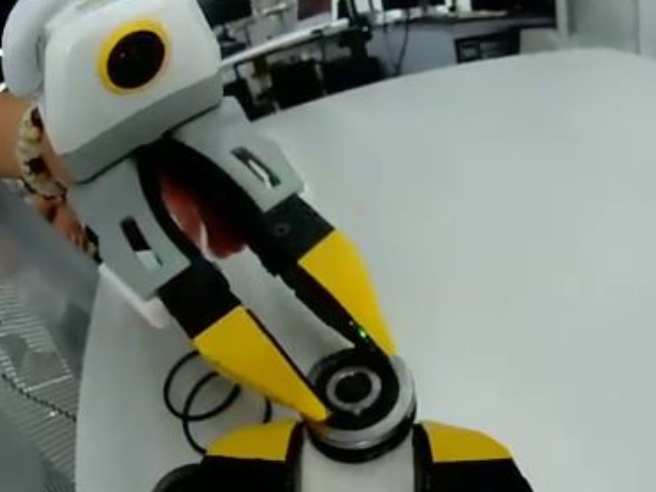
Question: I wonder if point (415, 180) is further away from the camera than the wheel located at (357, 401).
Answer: Yes.

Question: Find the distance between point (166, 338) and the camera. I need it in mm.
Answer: Roughly 196 mm.

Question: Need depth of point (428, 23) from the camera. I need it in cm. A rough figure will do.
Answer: That's 180 cm.

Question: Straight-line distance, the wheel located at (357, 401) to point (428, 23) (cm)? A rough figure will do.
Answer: Roughly 221 cm in a straight line.

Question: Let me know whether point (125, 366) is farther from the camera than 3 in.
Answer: Yes.

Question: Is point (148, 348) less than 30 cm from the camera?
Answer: Yes.

